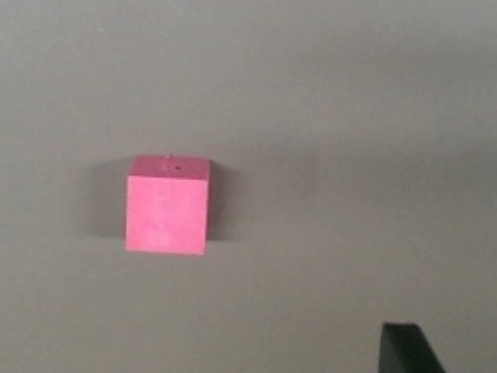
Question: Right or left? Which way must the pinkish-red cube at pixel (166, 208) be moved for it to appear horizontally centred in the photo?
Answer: right

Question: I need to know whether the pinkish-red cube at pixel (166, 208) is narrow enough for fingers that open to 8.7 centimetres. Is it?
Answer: yes

